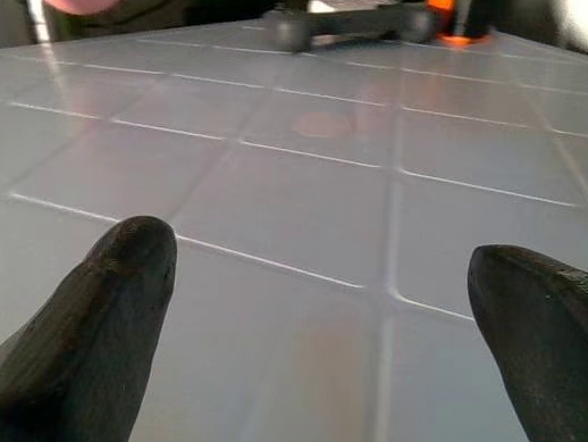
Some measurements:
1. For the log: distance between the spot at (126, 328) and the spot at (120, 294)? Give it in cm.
About 0.6 cm.
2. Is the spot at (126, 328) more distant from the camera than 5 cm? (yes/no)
Yes.
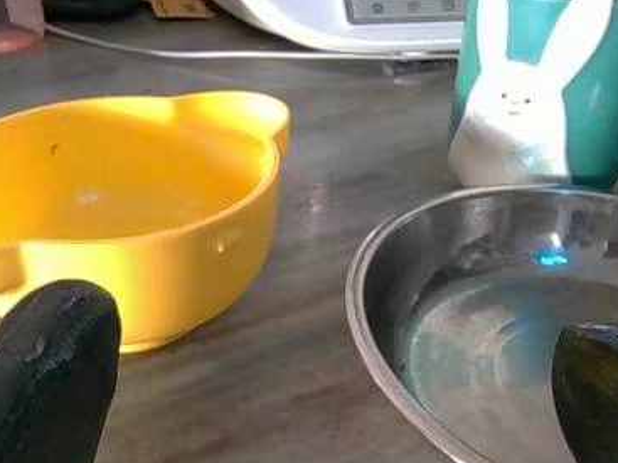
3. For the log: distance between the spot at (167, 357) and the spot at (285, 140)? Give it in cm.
About 8.6 cm.
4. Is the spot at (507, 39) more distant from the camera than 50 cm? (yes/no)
No.
